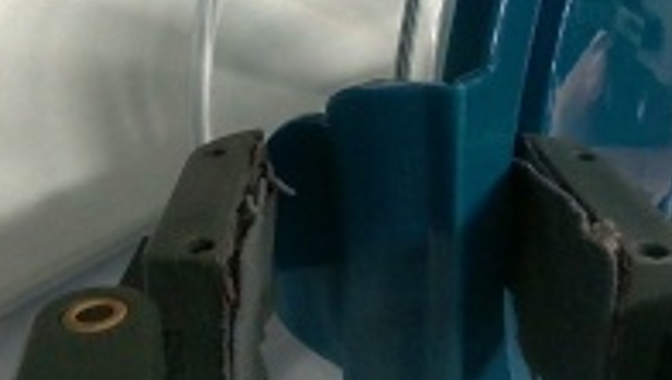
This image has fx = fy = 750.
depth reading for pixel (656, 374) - 7 centimeters.
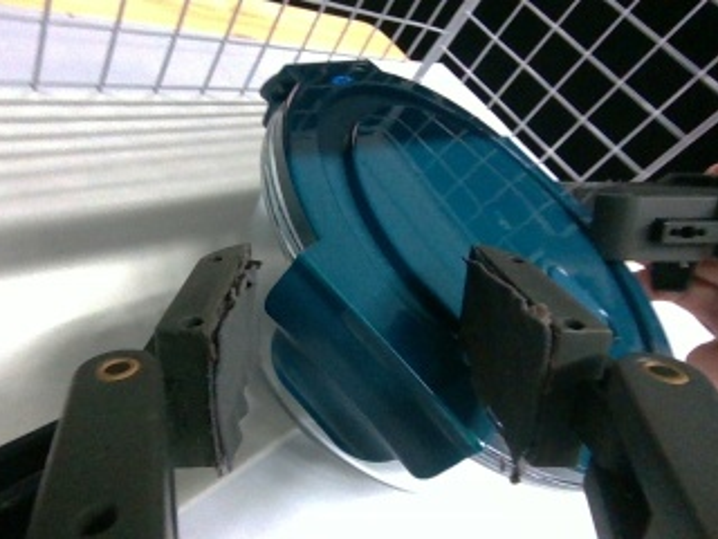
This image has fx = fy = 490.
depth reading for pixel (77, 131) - 17 centimeters.
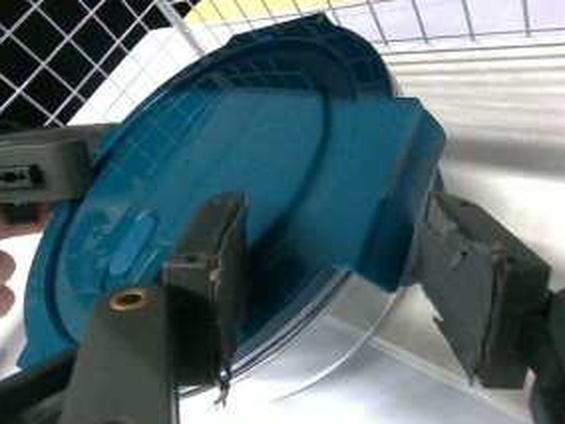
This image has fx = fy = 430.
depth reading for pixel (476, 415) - 13 centimeters.
